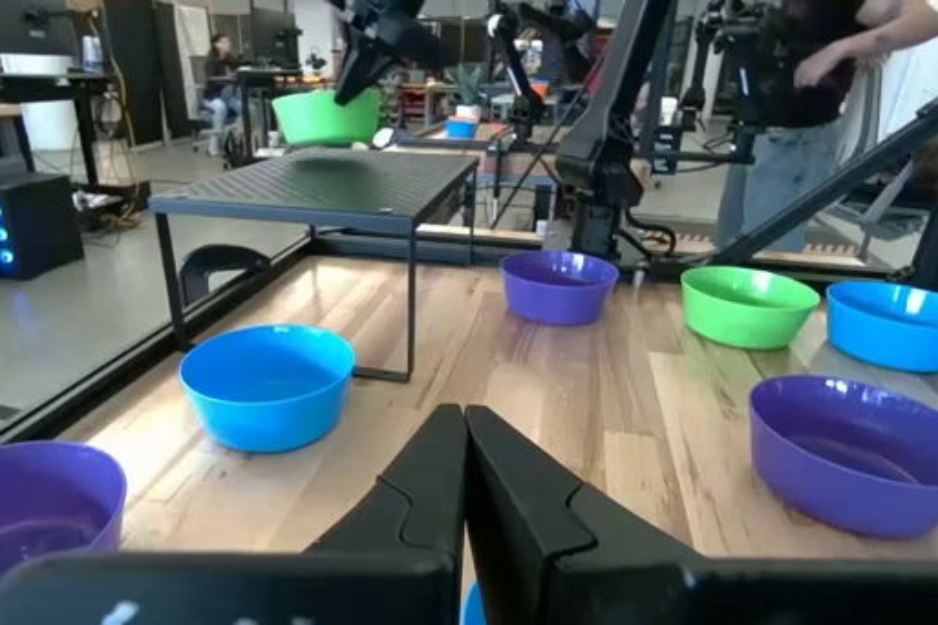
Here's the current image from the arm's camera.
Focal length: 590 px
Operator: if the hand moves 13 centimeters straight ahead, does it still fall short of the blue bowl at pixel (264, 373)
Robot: yes
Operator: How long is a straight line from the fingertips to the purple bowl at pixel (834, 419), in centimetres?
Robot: 39.6
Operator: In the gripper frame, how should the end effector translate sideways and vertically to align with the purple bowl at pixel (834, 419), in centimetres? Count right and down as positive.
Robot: (27.0, 13.3)
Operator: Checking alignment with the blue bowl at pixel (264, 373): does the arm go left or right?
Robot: left
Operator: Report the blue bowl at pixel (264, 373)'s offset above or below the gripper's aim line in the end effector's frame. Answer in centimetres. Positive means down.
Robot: 13.0
